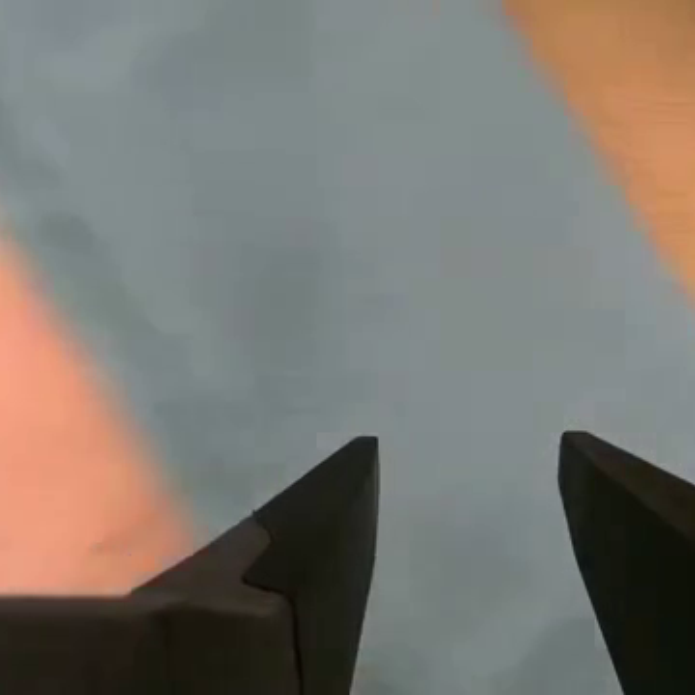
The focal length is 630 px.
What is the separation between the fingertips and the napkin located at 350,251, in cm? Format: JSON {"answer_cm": 6.2}
